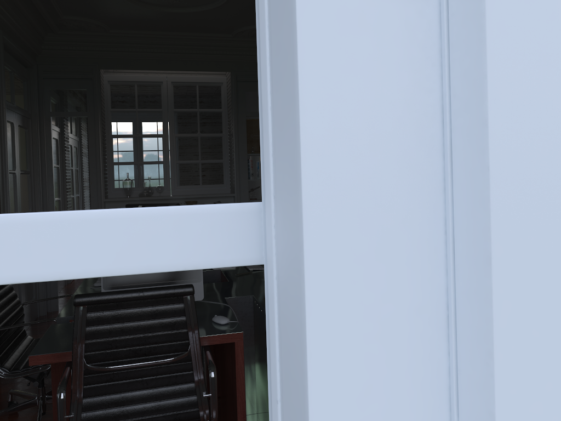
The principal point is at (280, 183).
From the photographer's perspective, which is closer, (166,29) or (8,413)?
(8,413)

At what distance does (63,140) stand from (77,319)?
559 centimetres

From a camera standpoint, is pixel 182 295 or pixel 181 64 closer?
pixel 182 295

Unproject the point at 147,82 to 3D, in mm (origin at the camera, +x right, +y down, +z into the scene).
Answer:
(-1612, -1223, 5885)

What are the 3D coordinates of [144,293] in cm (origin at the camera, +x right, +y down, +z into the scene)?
(-49, 40, 175)

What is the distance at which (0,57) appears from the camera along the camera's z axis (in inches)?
158

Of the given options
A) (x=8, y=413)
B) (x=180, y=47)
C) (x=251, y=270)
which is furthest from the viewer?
(x=180, y=47)

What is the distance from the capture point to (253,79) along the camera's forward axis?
19.1ft

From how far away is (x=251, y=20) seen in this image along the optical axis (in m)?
4.93

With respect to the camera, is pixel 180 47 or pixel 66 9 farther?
pixel 180 47

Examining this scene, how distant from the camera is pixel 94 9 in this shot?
448cm

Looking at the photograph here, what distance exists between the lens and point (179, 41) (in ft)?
18.1

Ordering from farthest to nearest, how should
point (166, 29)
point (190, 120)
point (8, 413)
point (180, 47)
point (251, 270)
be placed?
point (190, 120)
point (180, 47)
point (166, 29)
point (251, 270)
point (8, 413)

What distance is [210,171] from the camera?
6.09 meters

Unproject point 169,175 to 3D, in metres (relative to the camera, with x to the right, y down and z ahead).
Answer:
(-1.36, -0.10, 5.94)

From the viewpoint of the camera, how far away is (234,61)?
5.78 m

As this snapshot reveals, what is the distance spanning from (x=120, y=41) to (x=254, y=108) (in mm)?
3050

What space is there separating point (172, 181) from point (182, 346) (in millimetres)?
4240

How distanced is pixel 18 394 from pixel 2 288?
68cm

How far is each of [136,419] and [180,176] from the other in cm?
430

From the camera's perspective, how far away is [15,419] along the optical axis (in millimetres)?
2927

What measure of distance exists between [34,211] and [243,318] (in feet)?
11.0

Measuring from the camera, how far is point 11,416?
2956mm
